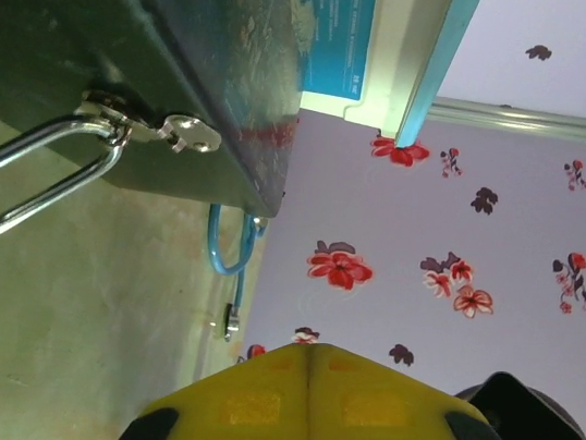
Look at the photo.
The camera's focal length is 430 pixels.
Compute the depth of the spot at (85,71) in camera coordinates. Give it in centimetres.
8.9

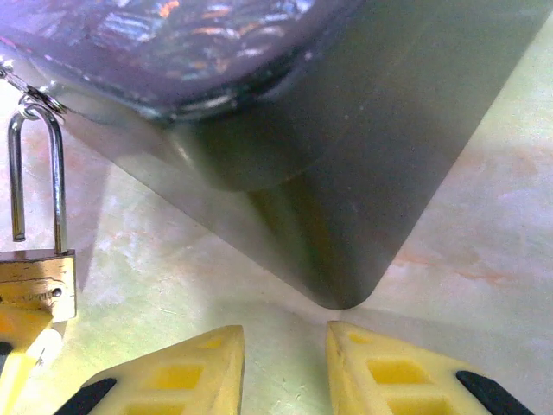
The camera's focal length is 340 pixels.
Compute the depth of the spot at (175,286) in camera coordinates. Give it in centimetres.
12.8

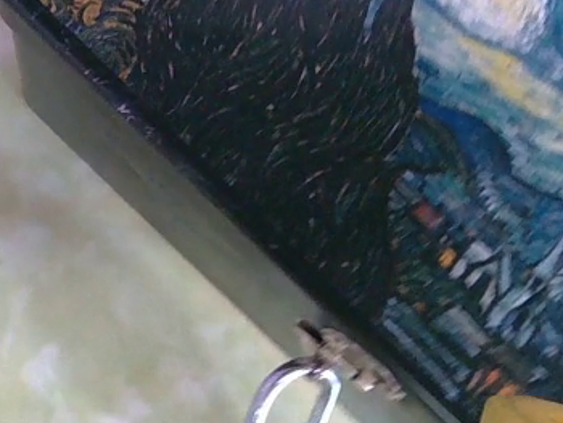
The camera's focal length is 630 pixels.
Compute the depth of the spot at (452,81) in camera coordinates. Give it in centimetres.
15.3

